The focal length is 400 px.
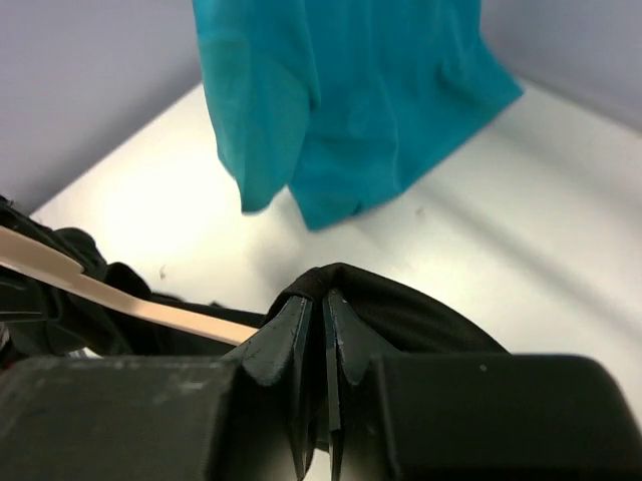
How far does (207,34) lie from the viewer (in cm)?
26.3

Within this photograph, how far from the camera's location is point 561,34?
508mm

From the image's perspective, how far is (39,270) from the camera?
0.495ft

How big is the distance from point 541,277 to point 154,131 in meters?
0.637

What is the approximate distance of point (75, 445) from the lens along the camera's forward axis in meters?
0.030

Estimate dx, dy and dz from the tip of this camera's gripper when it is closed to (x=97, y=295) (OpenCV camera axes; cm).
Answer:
(-8.8, 0.2, 0.7)

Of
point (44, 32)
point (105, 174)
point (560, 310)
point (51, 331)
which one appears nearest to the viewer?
point (51, 331)

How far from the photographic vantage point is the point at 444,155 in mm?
531

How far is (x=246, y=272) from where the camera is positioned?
1.706 ft

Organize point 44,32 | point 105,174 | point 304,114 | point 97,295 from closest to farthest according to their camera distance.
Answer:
point 97,295, point 304,114, point 44,32, point 105,174

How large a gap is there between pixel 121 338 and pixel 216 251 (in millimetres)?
362

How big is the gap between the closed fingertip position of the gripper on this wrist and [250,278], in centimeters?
37.7

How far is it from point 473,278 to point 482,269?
0.015 m

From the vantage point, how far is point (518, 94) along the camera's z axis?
0.550 metres

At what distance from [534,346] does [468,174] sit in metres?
0.225

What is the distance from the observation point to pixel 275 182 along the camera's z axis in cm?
36.1

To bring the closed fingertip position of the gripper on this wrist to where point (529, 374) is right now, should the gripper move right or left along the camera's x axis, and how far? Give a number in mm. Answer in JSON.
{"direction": "right", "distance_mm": 18}

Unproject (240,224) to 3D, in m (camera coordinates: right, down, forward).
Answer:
(-0.109, -0.020, 0.557)

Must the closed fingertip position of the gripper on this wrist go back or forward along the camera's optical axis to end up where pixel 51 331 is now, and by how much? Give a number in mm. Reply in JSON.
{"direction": "forward", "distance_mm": 50}

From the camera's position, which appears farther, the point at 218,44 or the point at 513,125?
the point at 513,125

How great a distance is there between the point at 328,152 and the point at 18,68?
1.534 ft

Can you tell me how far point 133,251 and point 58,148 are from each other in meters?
0.258

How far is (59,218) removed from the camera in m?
0.644

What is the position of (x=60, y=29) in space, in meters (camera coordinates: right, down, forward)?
(-0.375, -0.306, 0.570)

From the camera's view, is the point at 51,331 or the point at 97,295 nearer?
the point at 97,295

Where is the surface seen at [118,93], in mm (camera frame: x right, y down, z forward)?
(-343, -251, 676)
